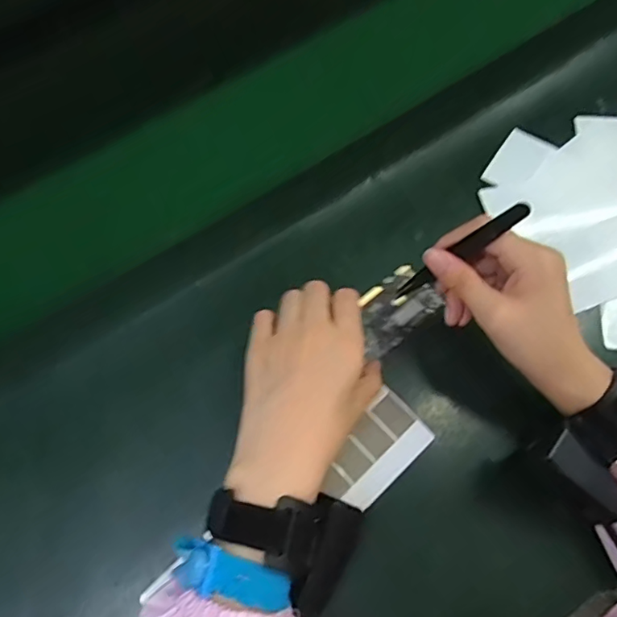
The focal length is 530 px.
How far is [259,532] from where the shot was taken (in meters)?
0.268

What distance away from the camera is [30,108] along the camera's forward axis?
0.880 metres

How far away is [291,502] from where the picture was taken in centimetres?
27.9

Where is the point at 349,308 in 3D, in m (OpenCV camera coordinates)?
(0.027, 0.000, 0.350)

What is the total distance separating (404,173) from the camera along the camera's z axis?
0.462 m

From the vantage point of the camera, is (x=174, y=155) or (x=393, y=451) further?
(x=174, y=155)

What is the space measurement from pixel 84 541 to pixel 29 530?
3.9 centimetres

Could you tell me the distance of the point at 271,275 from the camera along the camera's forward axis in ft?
1.421

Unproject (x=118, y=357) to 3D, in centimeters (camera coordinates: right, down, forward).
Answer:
(-14.6, 3.8, 41.0)

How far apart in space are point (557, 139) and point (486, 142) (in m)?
0.065

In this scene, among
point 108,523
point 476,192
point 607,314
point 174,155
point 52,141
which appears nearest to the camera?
point 108,523

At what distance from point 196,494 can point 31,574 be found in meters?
0.119

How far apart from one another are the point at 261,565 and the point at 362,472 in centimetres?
12.4

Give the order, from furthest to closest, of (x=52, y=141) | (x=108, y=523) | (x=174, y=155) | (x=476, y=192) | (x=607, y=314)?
(x=52, y=141)
(x=174, y=155)
(x=476, y=192)
(x=607, y=314)
(x=108, y=523)

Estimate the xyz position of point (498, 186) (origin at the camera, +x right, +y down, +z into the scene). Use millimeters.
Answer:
(164, -106, 460)

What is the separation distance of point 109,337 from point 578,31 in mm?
1956

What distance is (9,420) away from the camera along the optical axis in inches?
15.38

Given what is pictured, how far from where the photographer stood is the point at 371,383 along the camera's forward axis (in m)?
0.362

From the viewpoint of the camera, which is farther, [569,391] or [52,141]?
[52,141]

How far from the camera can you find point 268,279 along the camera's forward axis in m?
0.432

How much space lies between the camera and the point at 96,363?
409mm

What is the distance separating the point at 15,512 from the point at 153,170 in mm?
406

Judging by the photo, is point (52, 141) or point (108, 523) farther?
point (52, 141)
